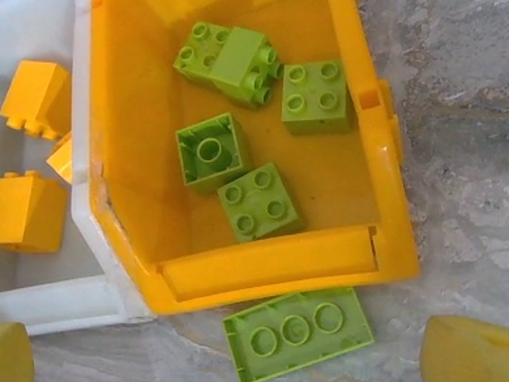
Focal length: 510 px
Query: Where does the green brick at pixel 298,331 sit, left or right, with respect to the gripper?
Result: Right.
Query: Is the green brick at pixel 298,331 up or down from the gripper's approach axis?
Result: Down.
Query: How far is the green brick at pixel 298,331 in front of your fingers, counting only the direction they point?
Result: Approx. 10 centimetres.
